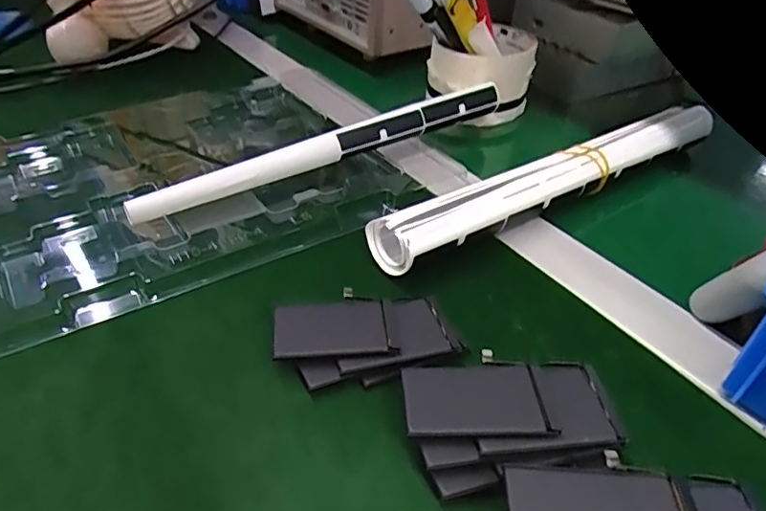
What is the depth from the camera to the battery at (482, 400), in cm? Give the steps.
Opposite edges: (404, 403), (538, 399)
True size parallel to the image plane: about 5.5 cm
Apparent size = sqrt((538 - 404)^2 + (403 - 399)^2) = 134 px
Focal length: about 550 px
Depth = focal length * true size / apparent size = 550 * 5.5 / 134 = 22.6 cm
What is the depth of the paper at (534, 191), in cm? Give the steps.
Opposite edges: (370, 254), (713, 125)
True size parallel to the image plane: about 24.0 cm
Apparent size = sqrt((713 - 370)^2 + (254 - 125)^2) = 366 px
Depth = focal length * true size / apparent size = 550 * 24.0 / 366 = 36.1 cm
